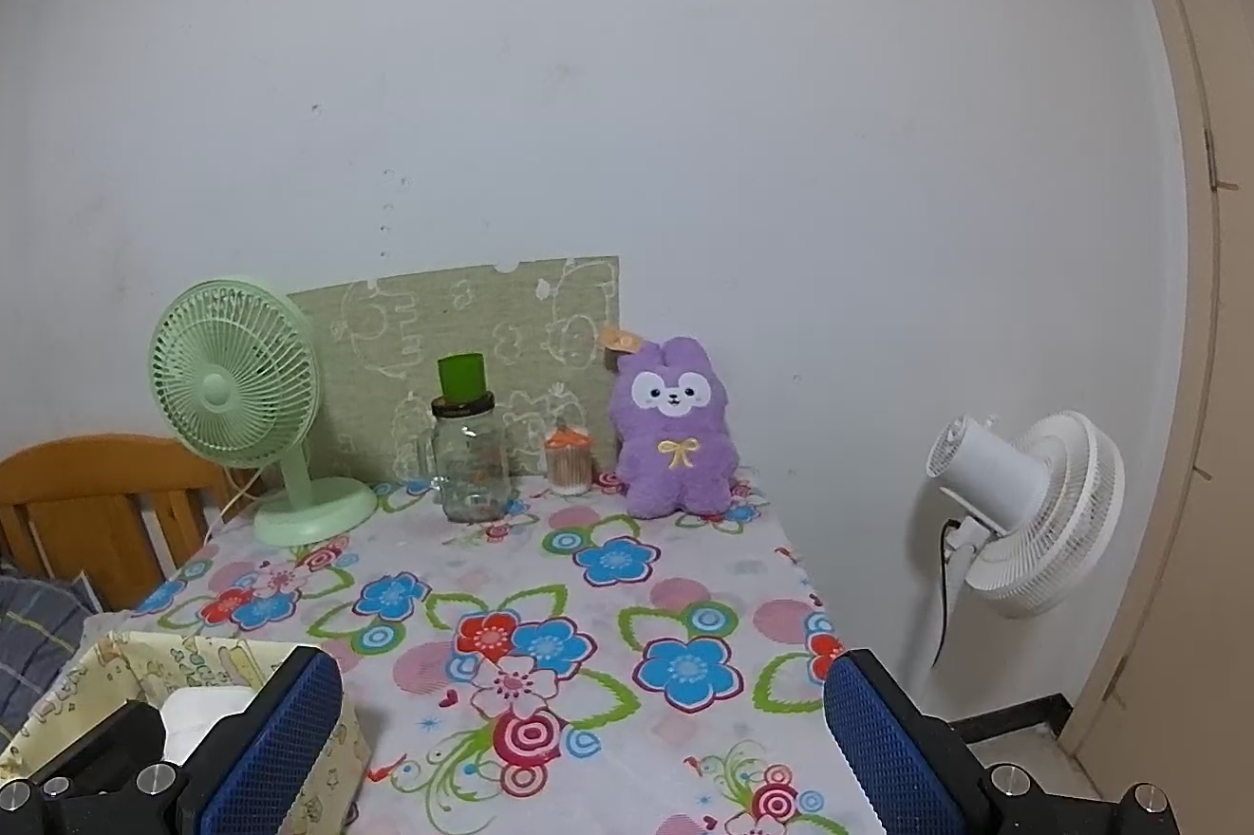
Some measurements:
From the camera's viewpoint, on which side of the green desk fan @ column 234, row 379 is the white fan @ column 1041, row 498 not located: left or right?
Left.
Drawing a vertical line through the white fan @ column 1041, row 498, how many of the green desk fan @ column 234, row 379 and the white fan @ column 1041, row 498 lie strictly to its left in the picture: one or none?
One.
